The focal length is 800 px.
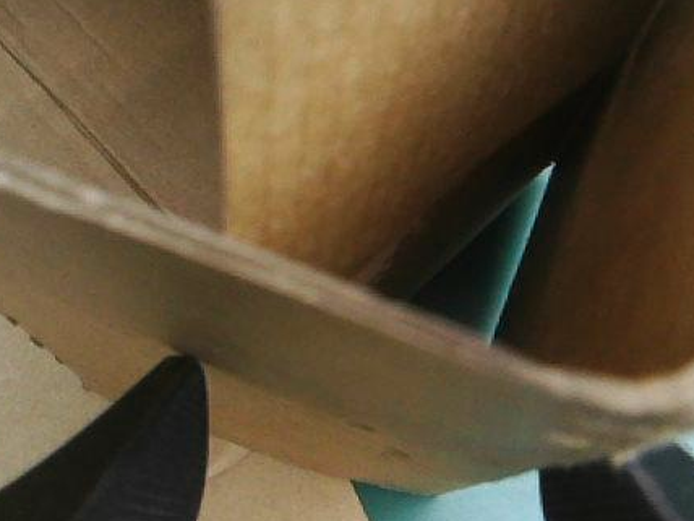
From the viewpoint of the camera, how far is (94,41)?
0.249 m

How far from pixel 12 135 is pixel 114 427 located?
0.166m

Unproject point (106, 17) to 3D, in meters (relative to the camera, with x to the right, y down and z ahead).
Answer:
(-0.076, -0.077, 0.252)

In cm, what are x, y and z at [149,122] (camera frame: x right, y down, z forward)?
(-5.9, -4.1, 24.0)

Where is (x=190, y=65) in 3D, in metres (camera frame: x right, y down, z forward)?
(-0.049, -0.061, 0.247)

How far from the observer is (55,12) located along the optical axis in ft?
0.827

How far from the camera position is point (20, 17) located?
0.823ft

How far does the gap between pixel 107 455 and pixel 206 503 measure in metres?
0.120

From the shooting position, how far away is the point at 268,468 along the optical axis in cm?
20.8

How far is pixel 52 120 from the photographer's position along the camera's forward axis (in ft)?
0.784

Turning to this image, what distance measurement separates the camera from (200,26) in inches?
9.94

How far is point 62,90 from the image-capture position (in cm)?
24.3

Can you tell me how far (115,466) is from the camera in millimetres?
89

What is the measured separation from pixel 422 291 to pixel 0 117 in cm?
13.4

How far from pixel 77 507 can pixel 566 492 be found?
63 millimetres

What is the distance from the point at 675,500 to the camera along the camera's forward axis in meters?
0.083

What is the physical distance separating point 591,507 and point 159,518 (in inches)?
2.09
